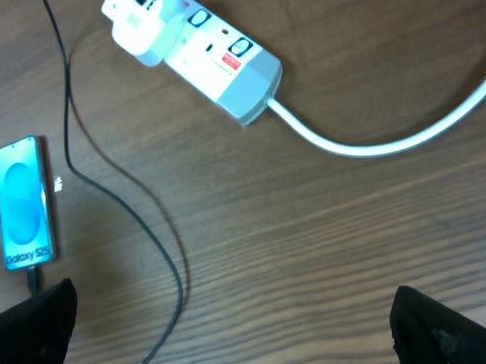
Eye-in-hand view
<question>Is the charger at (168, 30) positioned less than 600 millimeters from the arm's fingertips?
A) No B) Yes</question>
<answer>B</answer>
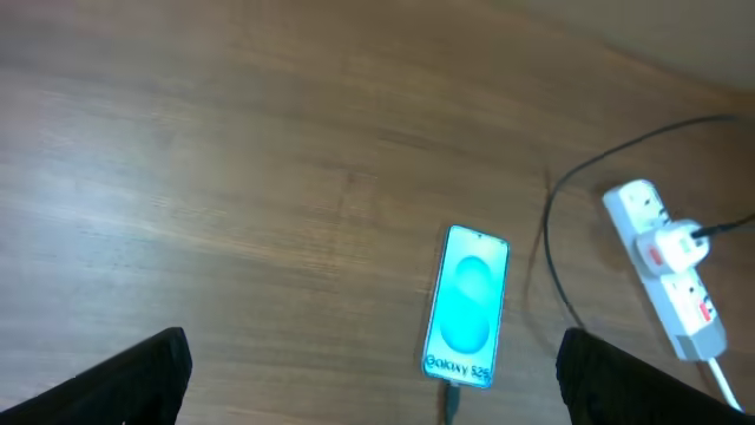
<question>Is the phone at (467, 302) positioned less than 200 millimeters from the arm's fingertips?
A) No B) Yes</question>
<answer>A</answer>
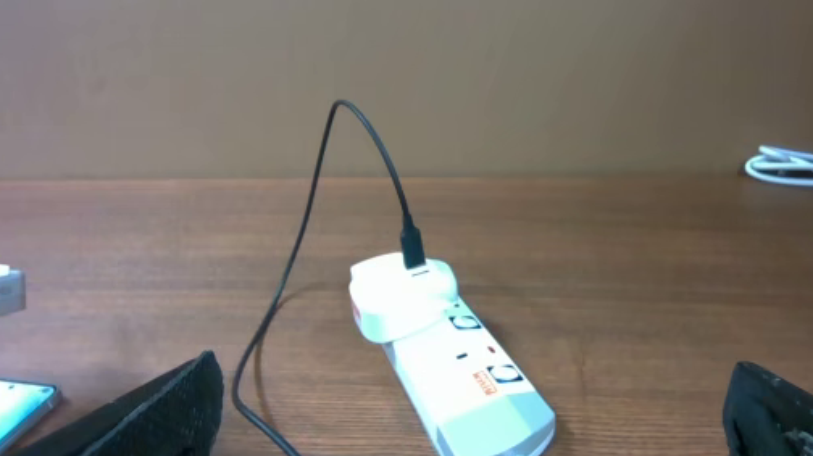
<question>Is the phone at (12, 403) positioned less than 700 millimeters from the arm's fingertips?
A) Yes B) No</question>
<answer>A</answer>
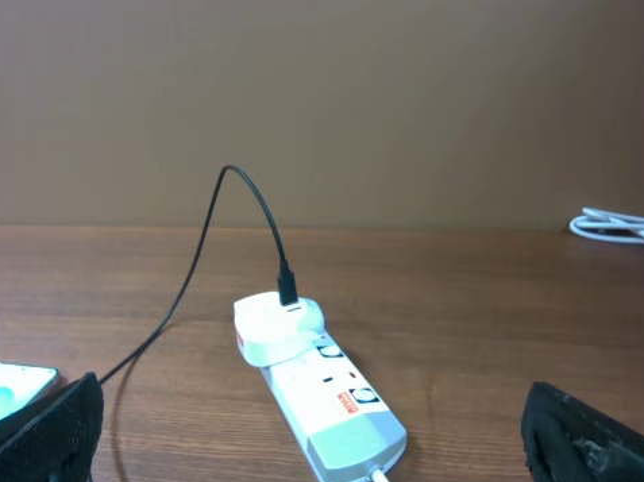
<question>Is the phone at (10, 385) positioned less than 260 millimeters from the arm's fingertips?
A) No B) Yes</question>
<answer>A</answer>
